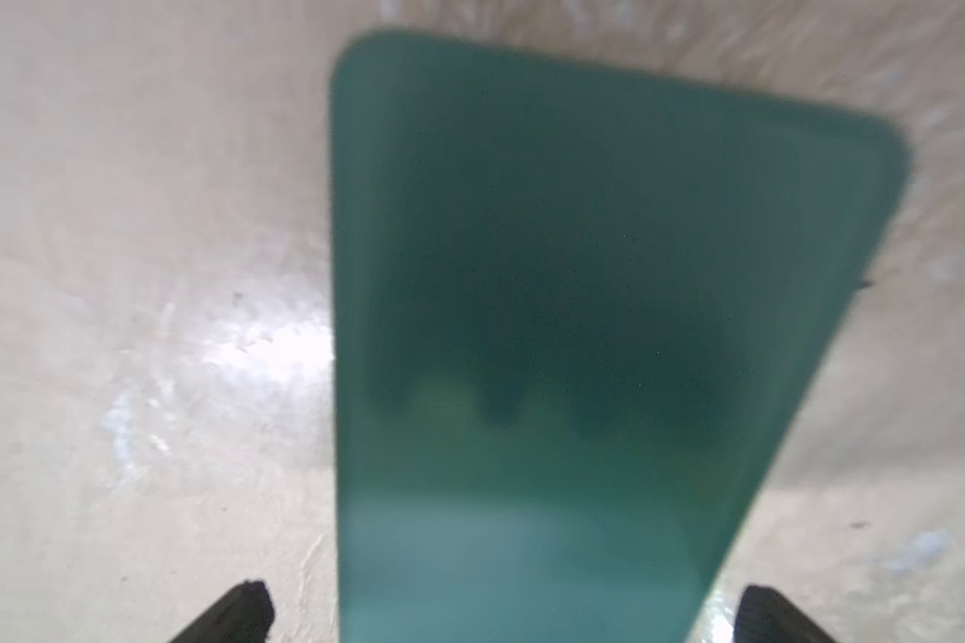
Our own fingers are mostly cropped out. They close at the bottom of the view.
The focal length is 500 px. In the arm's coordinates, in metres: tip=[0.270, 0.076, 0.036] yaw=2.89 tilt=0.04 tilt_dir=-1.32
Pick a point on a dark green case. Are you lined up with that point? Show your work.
Dark green case: at (607, 240)
Where the gripper would land: (508, 527)
Error right in the image ~ 0.017 m
Error up in the image ~ 0.064 m
Image right, in the arm's axes = (cos(yaw), sin(yaw)) = (cos(2.89), sin(2.89)) = (-0.969, 0.249)
Image up, in the arm's axes = (-sin(yaw), cos(yaw)) = (-0.249, -0.969)
Move = error right * image right + error up * image up = 0.017 * (-0.969, 0.249) + 0.064 * (-0.249, -0.969) = (-0.032, -0.058) m
Target = tip + move = (0.270, 0.076) + (-0.032, -0.058) = (0.238, 0.018) m
Distance to move = sqrt((-0.032)**2 + (-0.058)**2) = 0.066 m
Lined up (within 0.02 m)? 0.066 >= 0.02, so no
